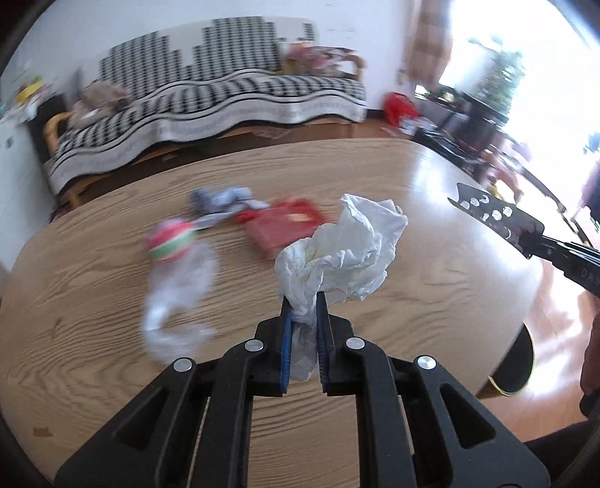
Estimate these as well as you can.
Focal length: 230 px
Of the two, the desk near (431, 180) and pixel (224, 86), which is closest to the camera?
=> the desk near (431, 180)
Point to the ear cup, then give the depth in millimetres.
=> I can't spot any ear cup.
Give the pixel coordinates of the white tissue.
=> (345, 252)
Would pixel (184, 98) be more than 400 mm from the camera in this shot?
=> yes
